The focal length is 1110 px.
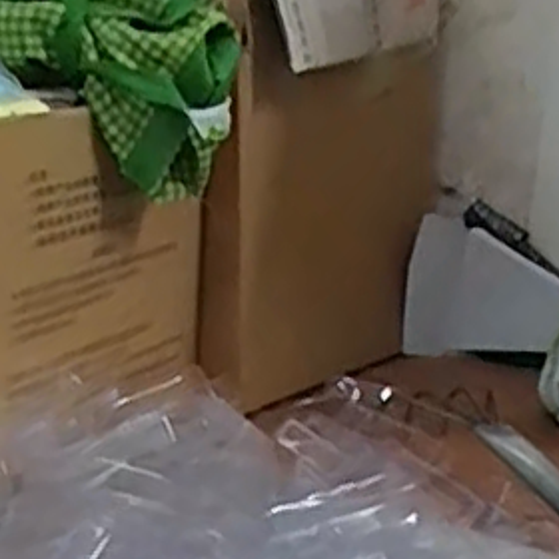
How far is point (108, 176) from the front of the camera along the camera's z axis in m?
0.877

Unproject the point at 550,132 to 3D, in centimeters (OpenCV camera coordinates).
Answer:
(27.5, -14.8, 115.7)

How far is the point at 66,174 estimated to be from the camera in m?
0.831

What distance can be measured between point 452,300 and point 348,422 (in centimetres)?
30.4

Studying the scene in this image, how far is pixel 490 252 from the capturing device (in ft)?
3.847

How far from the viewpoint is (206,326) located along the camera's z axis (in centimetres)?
101.4

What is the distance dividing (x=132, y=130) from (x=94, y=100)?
0.114ft

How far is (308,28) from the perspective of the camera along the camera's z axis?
3.042ft

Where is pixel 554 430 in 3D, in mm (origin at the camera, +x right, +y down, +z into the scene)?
(260, 143, 1048)

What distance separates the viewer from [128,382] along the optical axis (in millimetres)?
968

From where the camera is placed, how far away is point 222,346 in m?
1.039

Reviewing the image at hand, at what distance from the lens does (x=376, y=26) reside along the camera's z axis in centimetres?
106.6

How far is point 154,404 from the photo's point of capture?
85.7 cm

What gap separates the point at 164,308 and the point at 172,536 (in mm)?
301

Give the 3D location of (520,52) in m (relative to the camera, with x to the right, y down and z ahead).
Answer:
(0.243, -0.227, 1.158)
